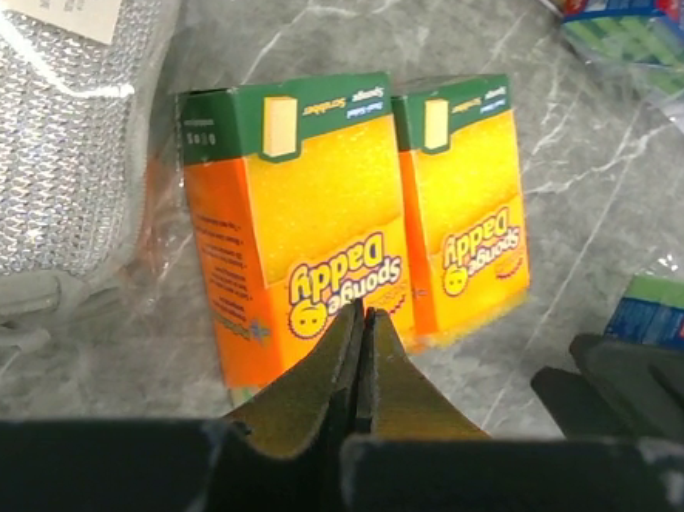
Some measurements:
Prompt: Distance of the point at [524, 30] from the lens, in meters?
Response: approx. 0.393 m

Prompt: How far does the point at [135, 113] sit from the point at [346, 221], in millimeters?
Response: approx. 89 mm

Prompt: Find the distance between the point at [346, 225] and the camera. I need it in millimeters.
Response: approx. 248 mm

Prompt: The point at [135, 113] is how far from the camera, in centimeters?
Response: approx. 20.2 cm

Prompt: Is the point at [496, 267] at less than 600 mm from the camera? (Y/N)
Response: Y

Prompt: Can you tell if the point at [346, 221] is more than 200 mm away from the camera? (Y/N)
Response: Y

